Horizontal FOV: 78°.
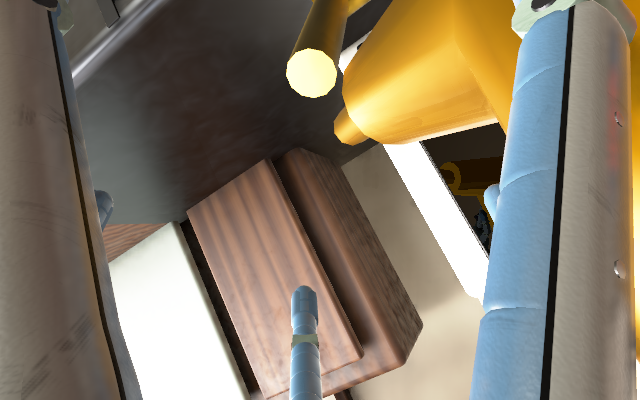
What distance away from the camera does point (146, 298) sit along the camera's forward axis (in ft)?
3.594

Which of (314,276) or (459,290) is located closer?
(314,276)

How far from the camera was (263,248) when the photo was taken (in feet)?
3.164

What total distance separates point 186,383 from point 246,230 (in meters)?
0.442

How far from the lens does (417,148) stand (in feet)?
1.934

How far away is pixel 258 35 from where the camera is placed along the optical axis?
55.3cm

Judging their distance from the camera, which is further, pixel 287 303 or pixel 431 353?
pixel 431 353

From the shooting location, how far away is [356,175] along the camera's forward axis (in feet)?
4.677

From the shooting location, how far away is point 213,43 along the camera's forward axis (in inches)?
20.74

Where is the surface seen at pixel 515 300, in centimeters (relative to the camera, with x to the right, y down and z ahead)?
(2.2, 1.1, 4.4)

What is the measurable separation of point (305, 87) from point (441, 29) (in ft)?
0.665

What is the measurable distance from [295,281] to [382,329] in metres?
0.228

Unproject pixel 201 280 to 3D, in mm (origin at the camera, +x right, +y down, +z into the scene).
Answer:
(-317, 216, 1052)

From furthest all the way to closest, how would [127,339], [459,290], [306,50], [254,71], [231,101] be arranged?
[459,290] → [127,339] → [231,101] → [254,71] → [306,50]

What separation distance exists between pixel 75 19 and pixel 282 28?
25.8 cm

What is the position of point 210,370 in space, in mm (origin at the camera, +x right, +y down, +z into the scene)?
(-281, 437, 1007)

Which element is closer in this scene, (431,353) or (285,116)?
(285,116)

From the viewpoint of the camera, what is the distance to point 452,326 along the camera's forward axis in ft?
4.211

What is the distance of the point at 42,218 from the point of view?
0.043 m

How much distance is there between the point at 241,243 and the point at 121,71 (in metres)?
0.564

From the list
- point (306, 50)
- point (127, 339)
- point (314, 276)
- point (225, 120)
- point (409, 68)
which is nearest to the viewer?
point (409, 68)

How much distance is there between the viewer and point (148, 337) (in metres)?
1.087

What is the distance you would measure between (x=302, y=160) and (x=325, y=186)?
94mm
